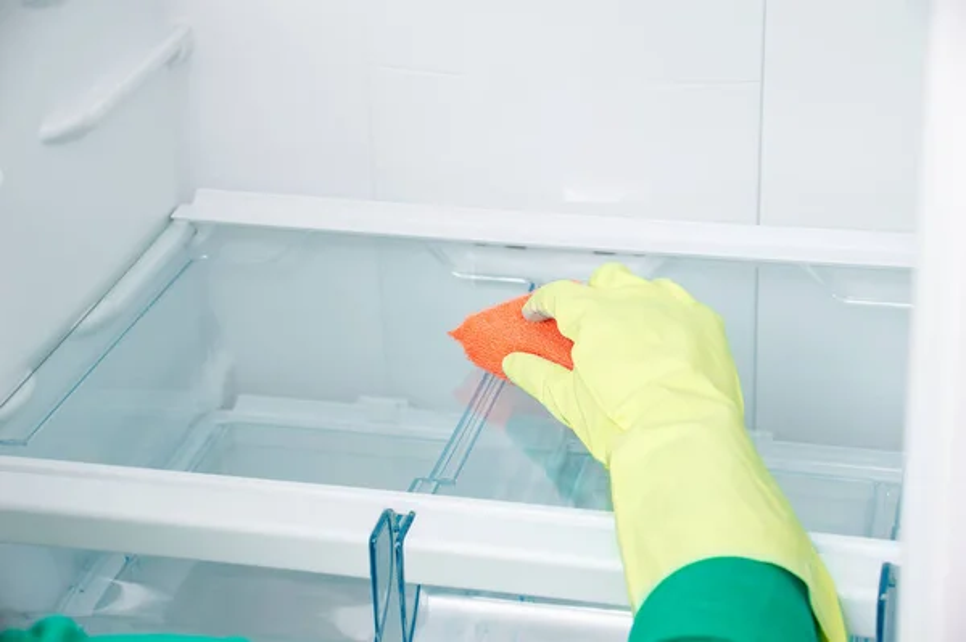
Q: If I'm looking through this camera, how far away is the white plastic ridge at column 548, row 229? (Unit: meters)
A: That's 1.454 m.
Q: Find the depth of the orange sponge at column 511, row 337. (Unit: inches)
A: The depth is 51.7 in.
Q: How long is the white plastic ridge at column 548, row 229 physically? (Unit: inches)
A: Maybe 19.1 in.
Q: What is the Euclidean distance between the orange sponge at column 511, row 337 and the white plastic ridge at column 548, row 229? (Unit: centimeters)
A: Looks like 15.9 cm.
